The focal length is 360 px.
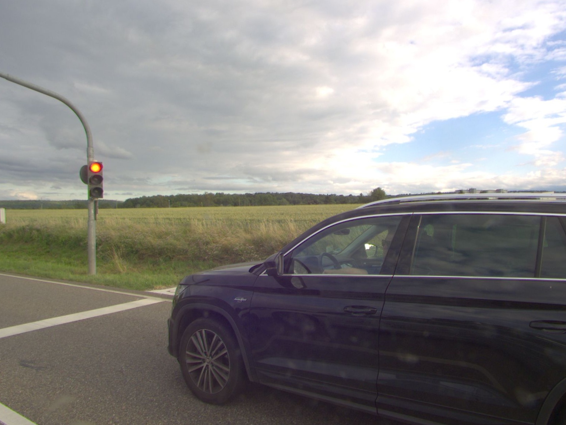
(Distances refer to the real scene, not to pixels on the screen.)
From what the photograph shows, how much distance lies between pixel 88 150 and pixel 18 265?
17.1 ft

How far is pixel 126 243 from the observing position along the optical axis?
50.5ft

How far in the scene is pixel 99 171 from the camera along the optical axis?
11.6m

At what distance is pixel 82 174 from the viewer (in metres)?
11.6

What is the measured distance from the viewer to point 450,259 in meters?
2.26

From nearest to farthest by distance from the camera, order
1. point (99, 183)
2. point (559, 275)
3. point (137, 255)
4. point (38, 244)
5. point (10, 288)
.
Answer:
point (559, 275) < point (10, 288) < point (99, 183) < point (137, 255) < point (38, 244)

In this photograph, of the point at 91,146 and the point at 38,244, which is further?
the point at 38,244

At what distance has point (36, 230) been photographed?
21212 millimetres

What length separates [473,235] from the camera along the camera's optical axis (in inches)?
87.1

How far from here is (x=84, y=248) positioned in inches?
698

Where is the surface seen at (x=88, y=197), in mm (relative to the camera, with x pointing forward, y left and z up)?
(11697, 6192, 459)

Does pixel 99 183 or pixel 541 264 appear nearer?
pixel 541 264

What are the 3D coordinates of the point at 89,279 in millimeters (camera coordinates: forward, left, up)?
(9791, 5186, -1745)

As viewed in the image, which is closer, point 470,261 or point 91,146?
point 470,261

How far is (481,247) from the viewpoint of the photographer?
2.03m

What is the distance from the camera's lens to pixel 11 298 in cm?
757

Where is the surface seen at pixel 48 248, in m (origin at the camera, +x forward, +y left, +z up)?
(19.25, 12.32, -1.85)

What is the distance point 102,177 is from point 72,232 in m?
9.76

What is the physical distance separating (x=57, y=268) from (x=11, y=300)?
5749 mm

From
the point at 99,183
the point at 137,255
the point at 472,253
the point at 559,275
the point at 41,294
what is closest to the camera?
the point at 559,275

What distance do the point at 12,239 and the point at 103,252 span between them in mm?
10305

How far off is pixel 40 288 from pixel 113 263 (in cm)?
618

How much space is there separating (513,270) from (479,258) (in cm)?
19
